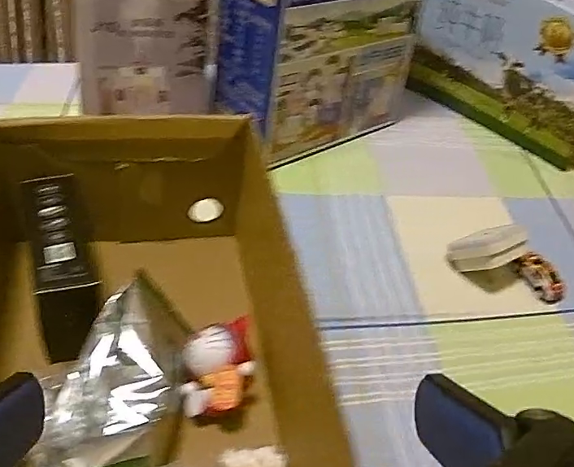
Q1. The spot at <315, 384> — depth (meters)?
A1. 0.317

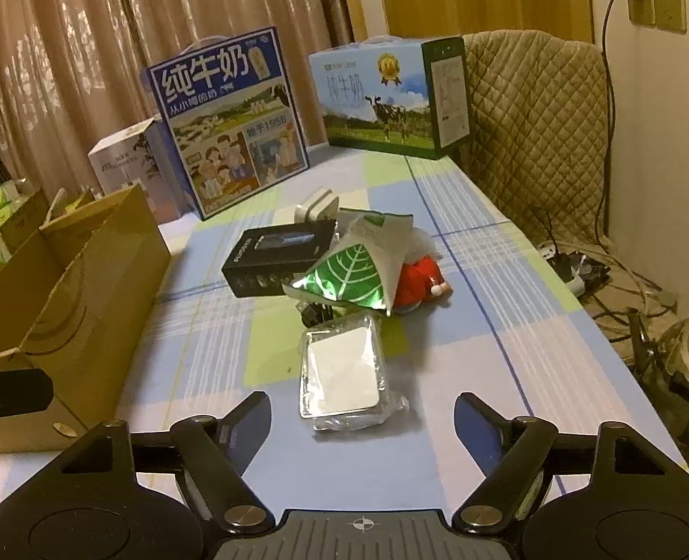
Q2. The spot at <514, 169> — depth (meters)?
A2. 0.821

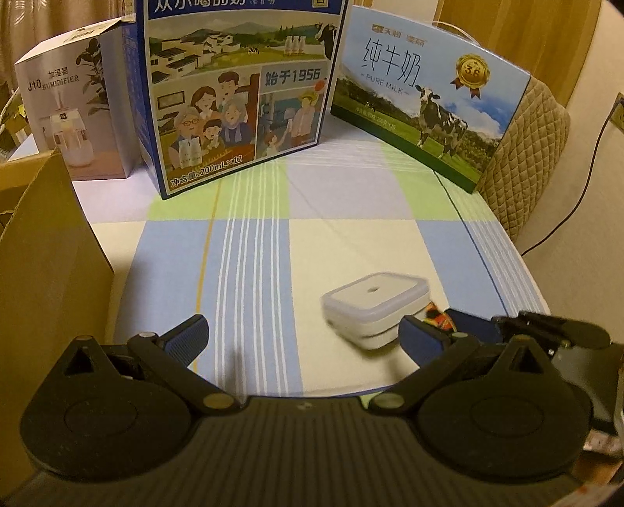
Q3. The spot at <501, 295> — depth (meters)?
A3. 0.263

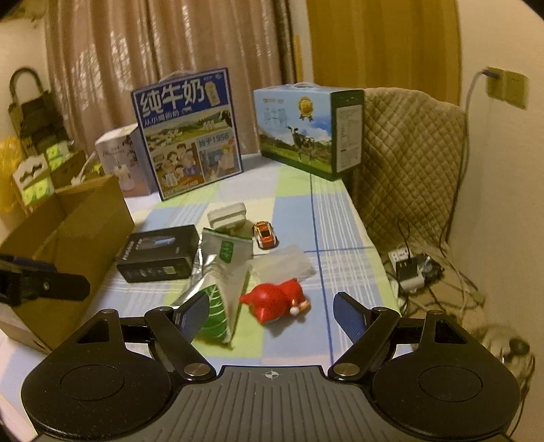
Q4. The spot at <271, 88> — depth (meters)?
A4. 0.587

